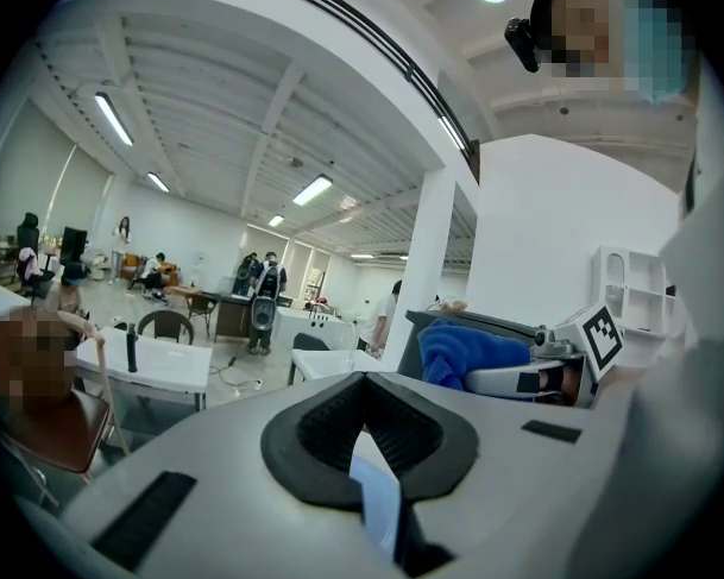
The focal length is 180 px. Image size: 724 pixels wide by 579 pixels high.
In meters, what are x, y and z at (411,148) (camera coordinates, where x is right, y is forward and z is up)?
(0.441, 1.296, 1.243)

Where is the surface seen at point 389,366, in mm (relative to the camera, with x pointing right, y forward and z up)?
(225, 1411, -639)

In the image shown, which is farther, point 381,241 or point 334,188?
point 381,241

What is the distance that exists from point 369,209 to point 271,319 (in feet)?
7.663

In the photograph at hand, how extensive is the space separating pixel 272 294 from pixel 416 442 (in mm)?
2635

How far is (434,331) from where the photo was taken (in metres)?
0.186

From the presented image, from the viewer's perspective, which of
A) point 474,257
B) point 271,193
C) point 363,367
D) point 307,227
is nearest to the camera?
point 363,367

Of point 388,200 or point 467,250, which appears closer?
point 388,200

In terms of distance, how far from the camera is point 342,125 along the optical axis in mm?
1428

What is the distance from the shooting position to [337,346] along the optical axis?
370.5cm

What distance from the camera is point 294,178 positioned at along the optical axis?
2597mm

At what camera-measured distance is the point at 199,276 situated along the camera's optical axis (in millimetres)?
3825

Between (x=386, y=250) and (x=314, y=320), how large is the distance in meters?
2.694

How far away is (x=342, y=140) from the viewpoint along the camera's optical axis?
1.646 metres

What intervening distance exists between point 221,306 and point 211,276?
275.0 centimetres

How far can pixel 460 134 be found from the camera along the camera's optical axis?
6.391 feet

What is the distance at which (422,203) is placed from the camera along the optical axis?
154.0 centimetres

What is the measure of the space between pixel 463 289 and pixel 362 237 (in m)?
3.005

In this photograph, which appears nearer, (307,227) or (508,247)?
(508,247)

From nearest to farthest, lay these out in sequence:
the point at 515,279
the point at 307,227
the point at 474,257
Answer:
the point at 515,279
the point at 474,257
the point at 307,227

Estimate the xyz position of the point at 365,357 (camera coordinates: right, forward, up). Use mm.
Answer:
(32, 1564, -612)

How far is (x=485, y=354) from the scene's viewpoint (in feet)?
0.530

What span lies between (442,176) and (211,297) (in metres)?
3.444
